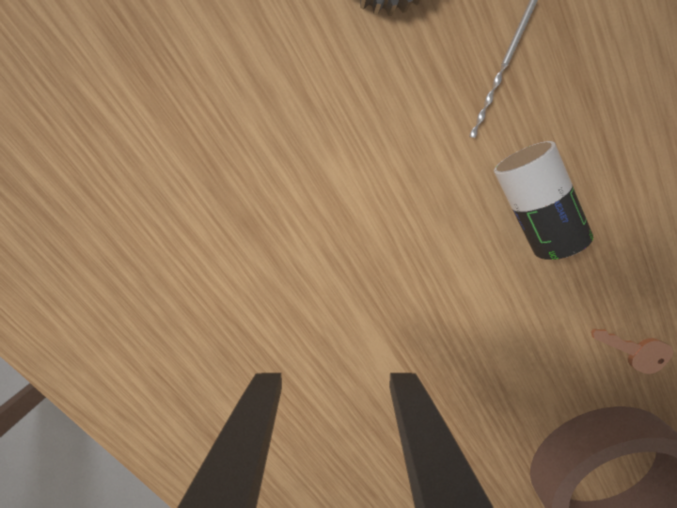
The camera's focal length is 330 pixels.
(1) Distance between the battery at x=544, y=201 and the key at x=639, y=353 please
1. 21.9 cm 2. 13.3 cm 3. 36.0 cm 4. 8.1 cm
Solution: 2
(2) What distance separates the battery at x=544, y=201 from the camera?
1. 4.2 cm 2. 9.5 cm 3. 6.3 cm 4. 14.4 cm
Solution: 4
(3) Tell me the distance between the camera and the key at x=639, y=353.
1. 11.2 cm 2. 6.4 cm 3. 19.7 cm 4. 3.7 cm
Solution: 3
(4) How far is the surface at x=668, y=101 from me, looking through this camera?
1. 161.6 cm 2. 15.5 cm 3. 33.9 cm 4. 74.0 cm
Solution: 2
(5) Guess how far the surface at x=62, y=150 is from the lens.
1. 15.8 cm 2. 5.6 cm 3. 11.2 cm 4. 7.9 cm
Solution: 1
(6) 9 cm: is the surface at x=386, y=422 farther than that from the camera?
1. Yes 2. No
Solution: 1
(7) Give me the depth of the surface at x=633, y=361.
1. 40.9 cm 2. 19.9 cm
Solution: 2
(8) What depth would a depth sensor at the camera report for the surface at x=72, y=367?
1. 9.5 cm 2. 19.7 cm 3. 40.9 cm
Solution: 2
